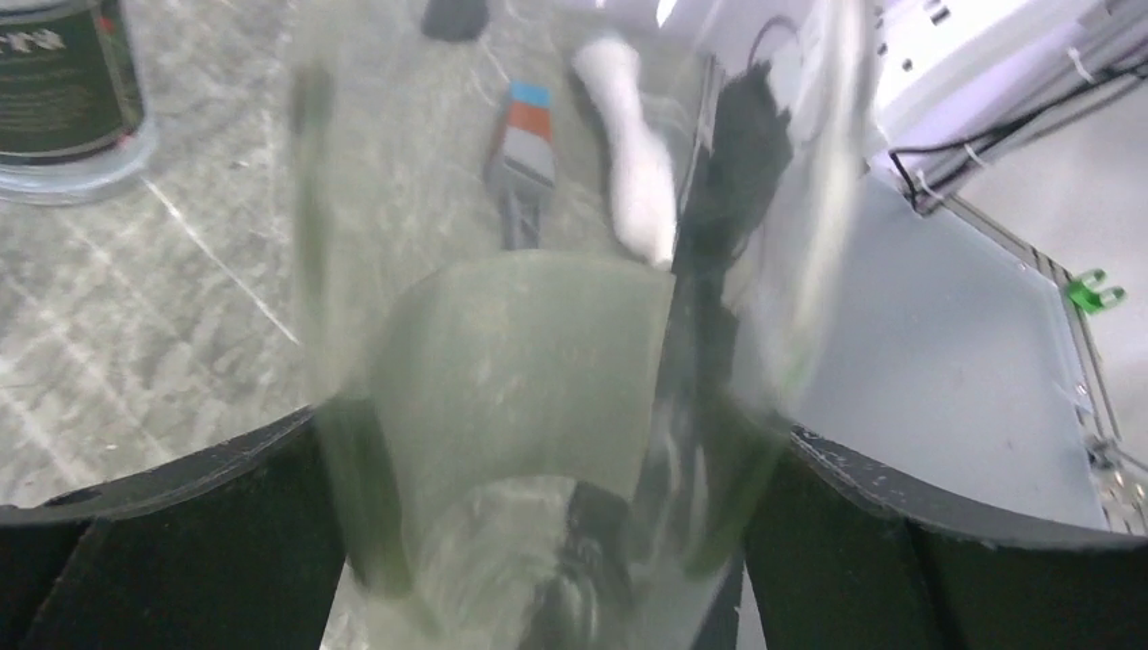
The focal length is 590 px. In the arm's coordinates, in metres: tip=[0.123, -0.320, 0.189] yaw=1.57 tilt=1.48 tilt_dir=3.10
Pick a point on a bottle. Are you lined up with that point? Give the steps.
Bottle: at (77, 125)
Spot straight below the gripper: (414, 547)
Gap right in the picture: about -0.184 m
Gap up in the picture: about 0.148 m
Picture right, in the arm's axes = (cos(yaw), sin(yaw)) = (cos(1.57), sin(1.57)) = (0.001, 1.000)
Picture up, in the arm's axes = (-sin(yaw), cos(yaw)) = (-1.000, 0.001)
Move = gap right * picture right + gap up * picture up = -0.184 * (0.001, 1.000) + 0.148 * (-1.000, 0.001) = (-0.148, -0.184) m
Target = tip + move = (0.123, -0.320) + (-0.148, -0.184) = (-0.025, -0.504) m
Distance to move = sqrt((-0.148)^2 + (-0.184)^2) = 0.236 m
Lined up (within 0.02 m)? 0.236 >= 0.02, so no
